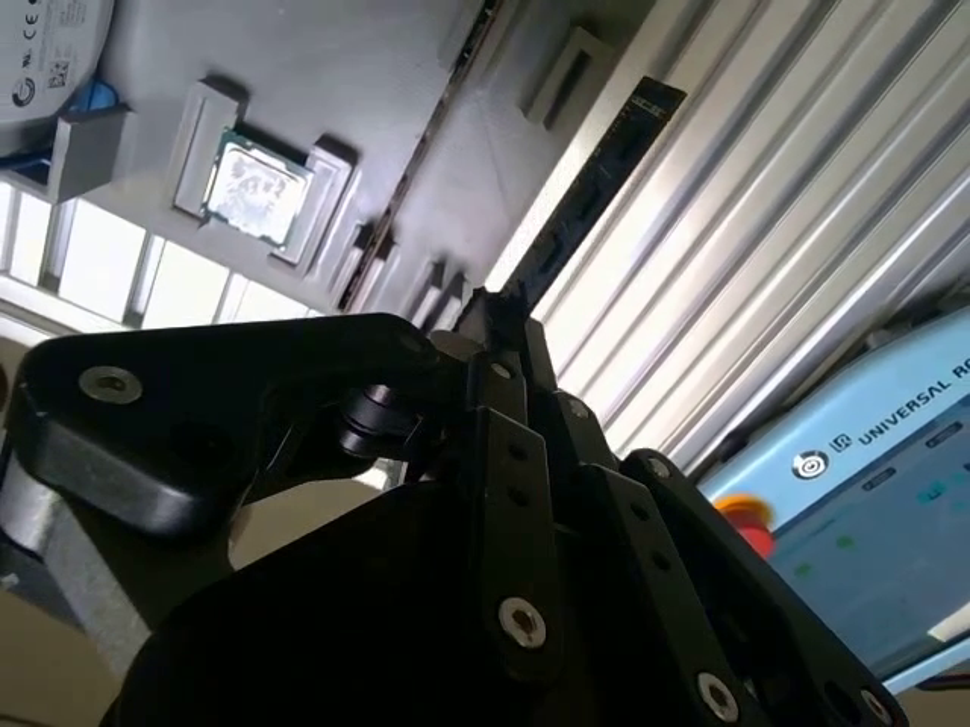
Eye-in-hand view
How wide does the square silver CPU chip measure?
1.4 inches
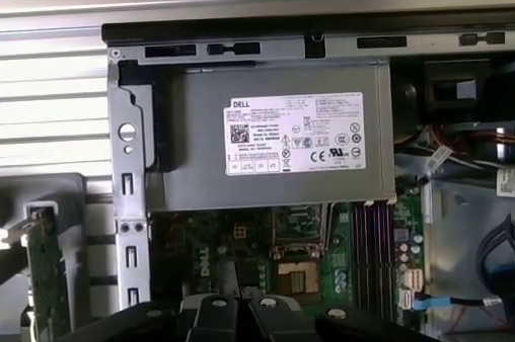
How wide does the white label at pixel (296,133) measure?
1.7 inches
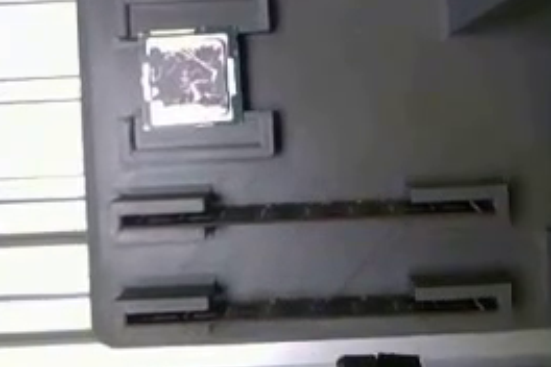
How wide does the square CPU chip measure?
1.4 inches
